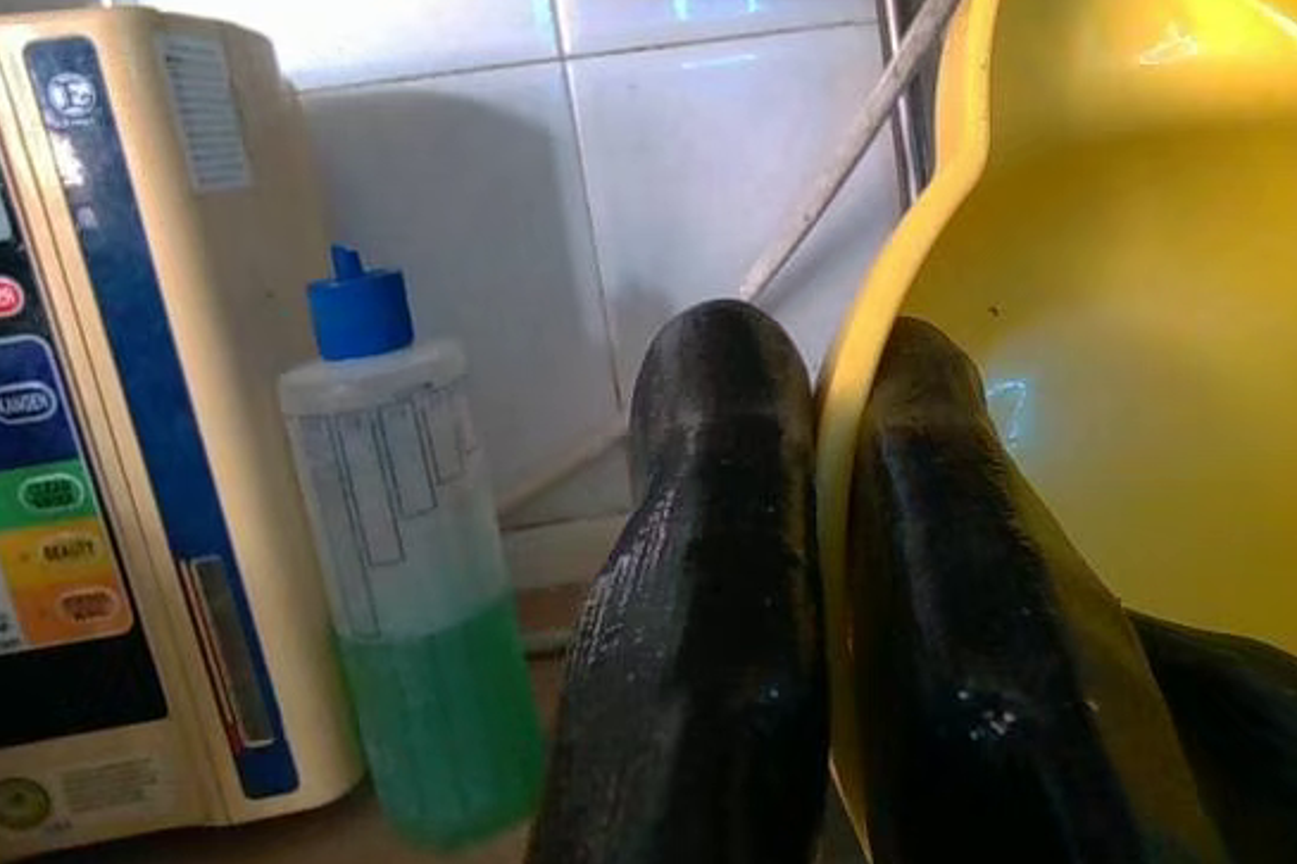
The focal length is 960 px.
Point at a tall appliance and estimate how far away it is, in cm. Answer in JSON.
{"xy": [96, 441], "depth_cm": 29.5}
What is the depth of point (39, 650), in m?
0.30
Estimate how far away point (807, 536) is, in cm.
6.7
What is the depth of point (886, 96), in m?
0.40
